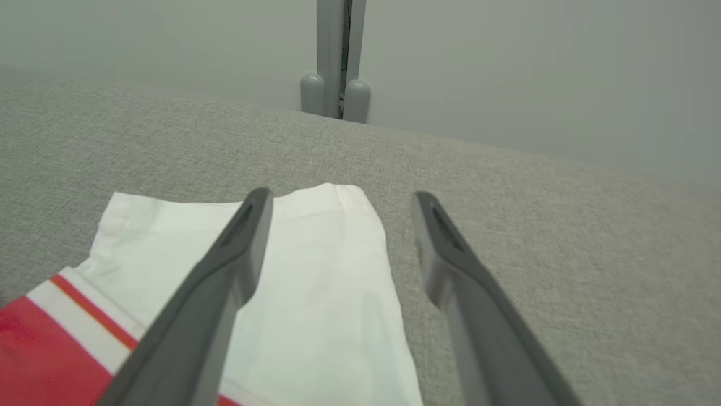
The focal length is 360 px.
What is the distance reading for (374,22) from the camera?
1.451 feet

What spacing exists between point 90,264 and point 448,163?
7.91 inches

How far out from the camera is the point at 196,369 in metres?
0.06

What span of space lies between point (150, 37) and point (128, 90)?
1.105ft

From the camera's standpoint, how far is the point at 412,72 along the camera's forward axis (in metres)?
0.48

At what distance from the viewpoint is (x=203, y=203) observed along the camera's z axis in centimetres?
17.8

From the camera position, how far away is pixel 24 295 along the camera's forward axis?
127 mm

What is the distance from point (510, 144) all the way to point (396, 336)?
18.53 inches

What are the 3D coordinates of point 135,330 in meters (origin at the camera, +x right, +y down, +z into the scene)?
(-0.086, 0.049, 0.132)

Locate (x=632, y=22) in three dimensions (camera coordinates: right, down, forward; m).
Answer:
(0.306, -0.203, 0.385)

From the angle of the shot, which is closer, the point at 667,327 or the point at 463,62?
the point at 667,327

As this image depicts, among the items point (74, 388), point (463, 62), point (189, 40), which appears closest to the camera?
point (74, 388)

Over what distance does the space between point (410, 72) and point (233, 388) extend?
1.482 feet

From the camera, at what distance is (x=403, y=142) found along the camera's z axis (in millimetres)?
249

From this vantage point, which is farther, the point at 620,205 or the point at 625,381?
the point at 620,205

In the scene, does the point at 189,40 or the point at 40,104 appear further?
the point at 189,40

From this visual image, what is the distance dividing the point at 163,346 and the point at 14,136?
23.2 centimetres

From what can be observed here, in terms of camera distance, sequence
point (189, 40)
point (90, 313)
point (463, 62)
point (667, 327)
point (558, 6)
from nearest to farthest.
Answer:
point (90, 313) → point (667, 327) → point (558, 6) → point (463, 62) → point (189, 40)

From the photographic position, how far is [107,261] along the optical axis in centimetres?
14.9

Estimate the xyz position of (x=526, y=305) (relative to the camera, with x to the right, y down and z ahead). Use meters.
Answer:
(0.074, 0.045, 0.163)

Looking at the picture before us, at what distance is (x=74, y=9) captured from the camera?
492 mm

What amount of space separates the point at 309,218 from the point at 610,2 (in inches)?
16.80

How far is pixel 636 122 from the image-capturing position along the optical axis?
1.546 ft
